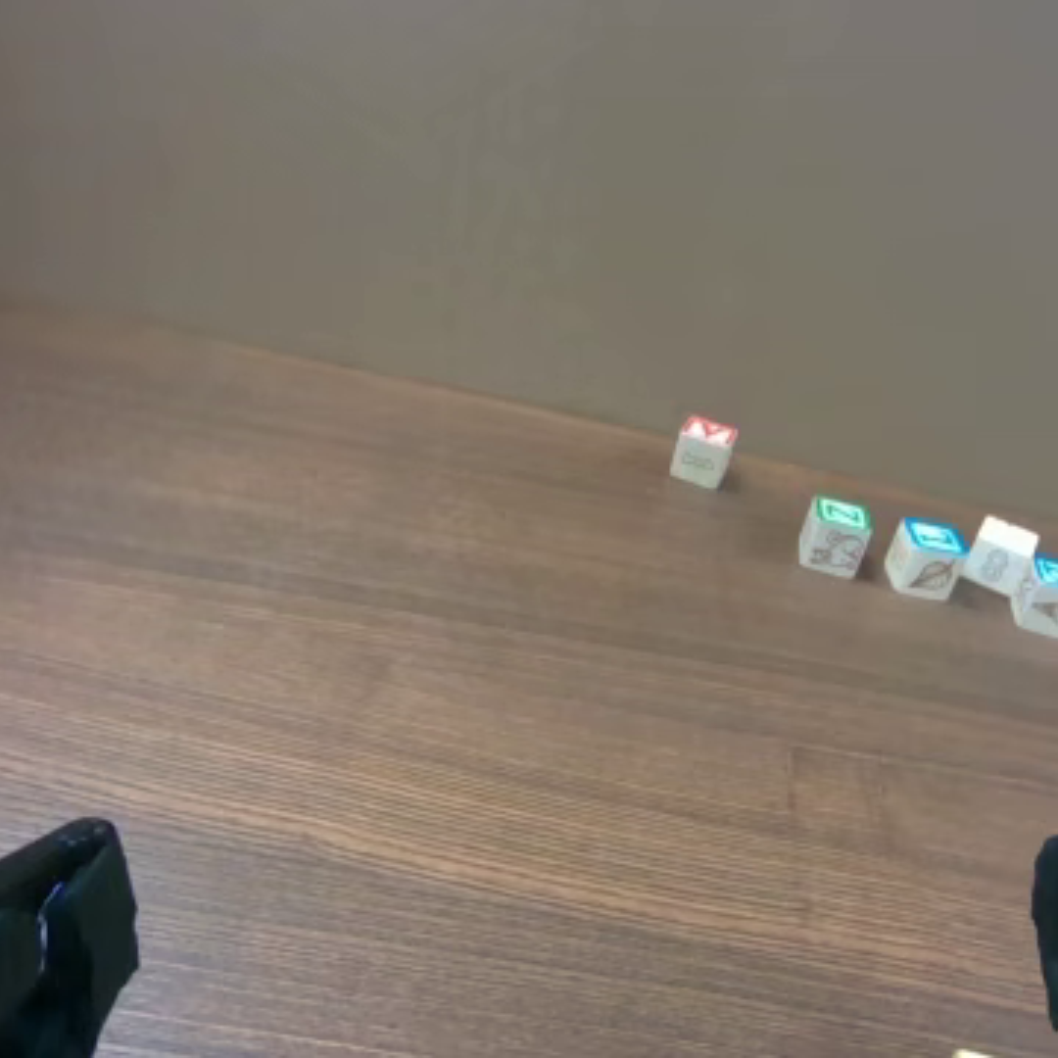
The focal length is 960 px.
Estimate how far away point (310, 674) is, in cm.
36.3
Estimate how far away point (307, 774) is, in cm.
31.9
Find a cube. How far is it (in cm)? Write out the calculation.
Position in the image: (930, 545)
Edge pixels: (911, 596), (937, 524)
Span in the image = sqrt((937 - 911)^2 + (596 - 524)^2) = 77 px
Real span ≈ 4.1 cm
Depth = focal length * real span / span in the image = 960 * 4.1 / 77 = 51.1 cm
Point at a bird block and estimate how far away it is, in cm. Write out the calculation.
Position in the image: (839, 530)
Edge pixels: (823, 572), (846, 502)
Span in the image = sqrt((846 - 823)^2 + (572 - 502)^2) = 74 px
Real span ≈ 3.9 cm
Depth = focal length * real span / span in the image = 960 * 3.9 / 74 = 50.6 cm
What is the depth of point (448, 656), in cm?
38.8
